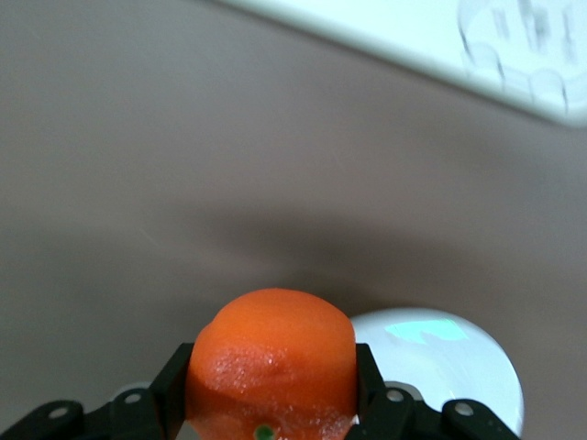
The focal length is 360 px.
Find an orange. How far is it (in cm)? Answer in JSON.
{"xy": [271, 371], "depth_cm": 12.9}
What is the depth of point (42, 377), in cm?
28.5
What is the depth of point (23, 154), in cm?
24.1
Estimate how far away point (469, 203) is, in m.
0.282
